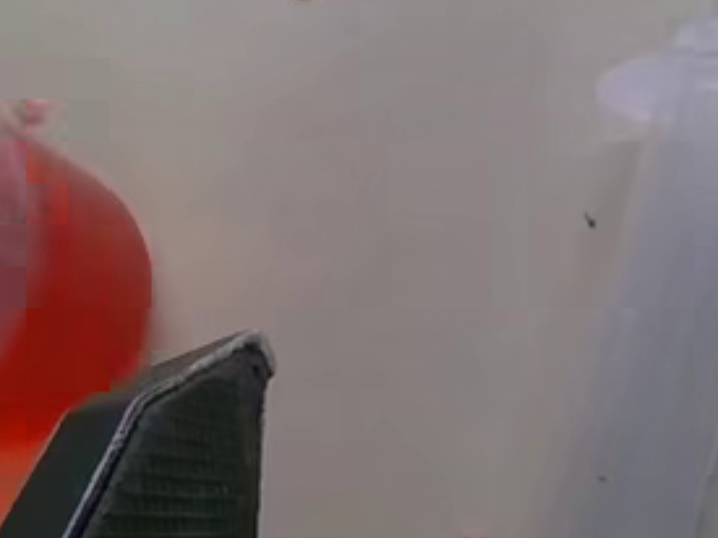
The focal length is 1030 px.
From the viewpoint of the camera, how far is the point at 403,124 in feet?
0.675

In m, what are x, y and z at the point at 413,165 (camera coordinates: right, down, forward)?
(0.011, -0.020, 0.203)

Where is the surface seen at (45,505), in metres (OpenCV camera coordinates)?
(-0.021, 0.016, 0.074)

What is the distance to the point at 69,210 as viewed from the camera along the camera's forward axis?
0.618 ft

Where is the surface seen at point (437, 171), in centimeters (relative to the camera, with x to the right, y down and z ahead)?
(1.6, -1.9, 20.1)

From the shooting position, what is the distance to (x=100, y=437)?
7.9cm

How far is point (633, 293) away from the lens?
175 millimetres

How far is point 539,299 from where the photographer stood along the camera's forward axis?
0.184 meters

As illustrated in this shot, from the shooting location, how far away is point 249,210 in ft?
0.693

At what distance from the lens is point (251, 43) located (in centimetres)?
22.0

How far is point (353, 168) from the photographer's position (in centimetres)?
20.7

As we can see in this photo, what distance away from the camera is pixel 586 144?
19.0cm
